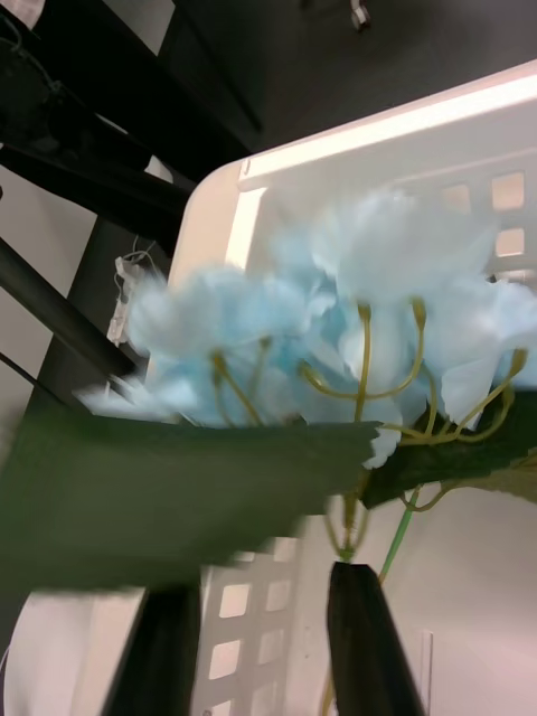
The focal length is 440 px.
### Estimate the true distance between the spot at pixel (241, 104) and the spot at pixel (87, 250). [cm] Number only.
95.0

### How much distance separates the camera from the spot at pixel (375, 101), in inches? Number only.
55.1

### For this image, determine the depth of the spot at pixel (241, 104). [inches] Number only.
65.2

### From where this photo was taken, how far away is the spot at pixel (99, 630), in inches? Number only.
9.9

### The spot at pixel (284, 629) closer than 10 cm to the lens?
no

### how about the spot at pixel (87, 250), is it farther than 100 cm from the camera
yes

